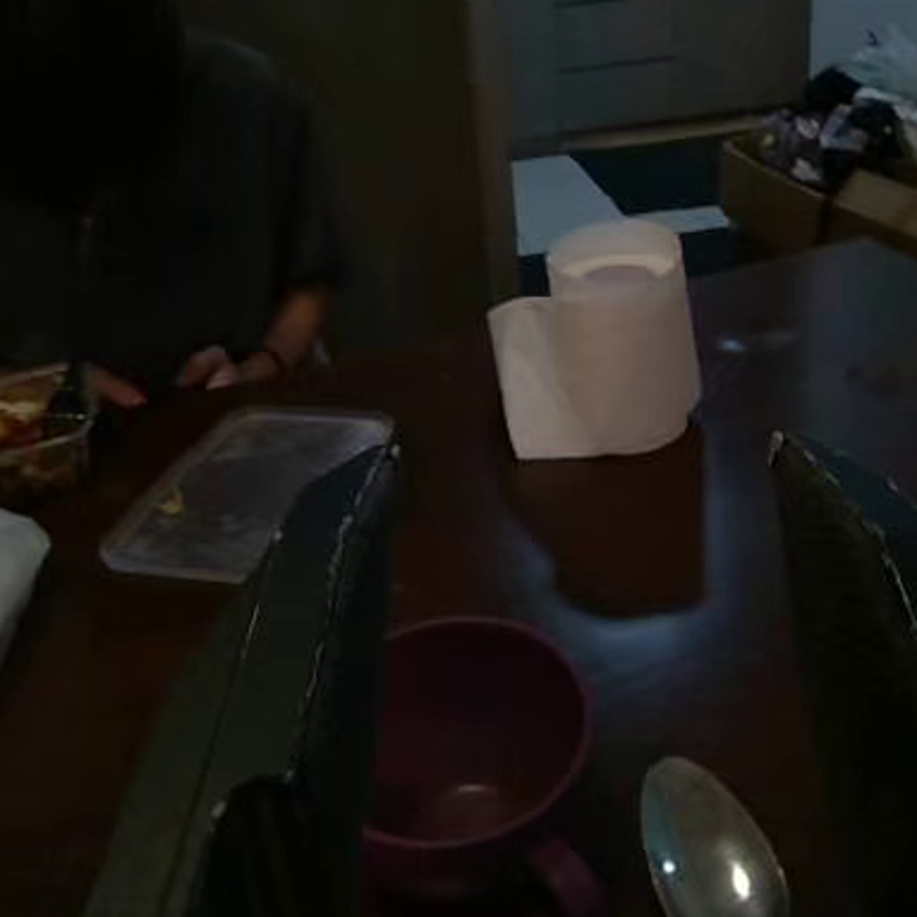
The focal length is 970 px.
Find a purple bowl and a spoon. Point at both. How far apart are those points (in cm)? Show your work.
Purple bowl: pixel (484, 705), depth ~ 34.8 cm
Spoon: pixel (714, 865), depth ~ 30.3 cm
Offset in the image plane ~ 8.1 cm
Depth offset = 34.8 - 30.3 = 4.5 cm
Straight-line distance = sqrt(offset in the image plane**2 + depth offset**2) = sqrt(8.1**2 + 4.5**2) = 9.3 cm
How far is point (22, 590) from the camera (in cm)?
46.0
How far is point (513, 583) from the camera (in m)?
0.469
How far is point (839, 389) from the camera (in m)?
0.602
